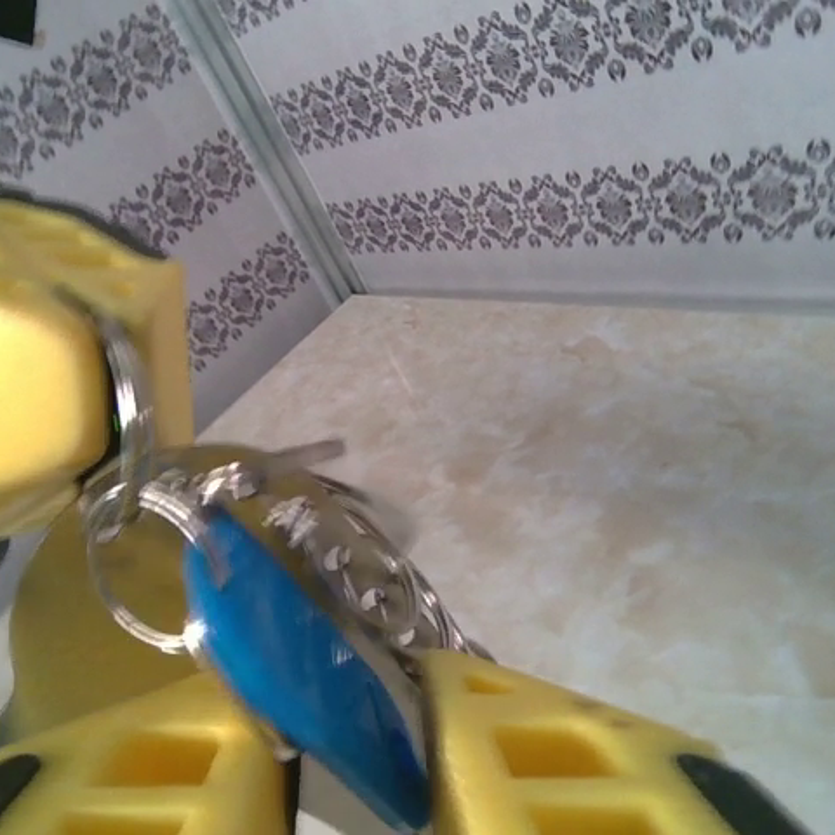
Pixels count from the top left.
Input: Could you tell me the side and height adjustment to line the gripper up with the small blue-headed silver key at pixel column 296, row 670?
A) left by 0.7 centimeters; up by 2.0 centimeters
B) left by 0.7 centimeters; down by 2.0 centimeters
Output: A
